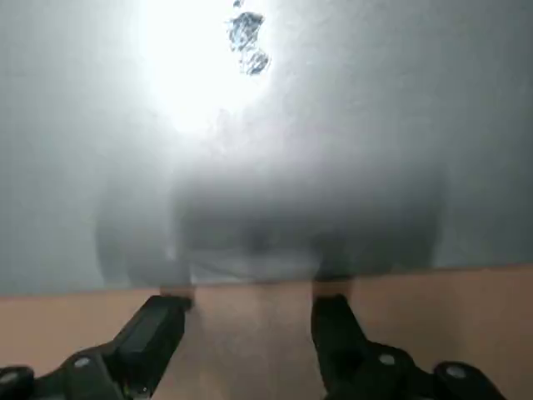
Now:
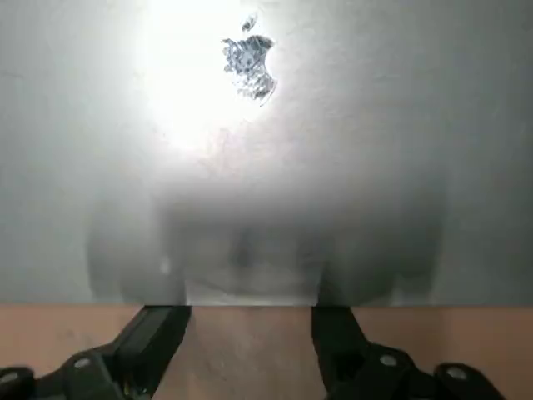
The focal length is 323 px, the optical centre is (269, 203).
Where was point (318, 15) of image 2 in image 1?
out of view
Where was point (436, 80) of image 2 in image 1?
out of view
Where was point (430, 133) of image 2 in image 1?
out of view
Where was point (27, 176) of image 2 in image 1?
out of view
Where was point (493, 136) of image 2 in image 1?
out of view
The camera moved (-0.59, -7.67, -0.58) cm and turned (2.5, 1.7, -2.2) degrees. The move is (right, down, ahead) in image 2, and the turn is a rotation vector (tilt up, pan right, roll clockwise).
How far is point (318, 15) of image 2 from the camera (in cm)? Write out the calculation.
In image 1: out of view, so can't triangulate
Depth ~ 10.6 cm
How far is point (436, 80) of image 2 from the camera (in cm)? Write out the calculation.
In image 1: out of view, so can't triangulate
Depth ~ 11.0 cm
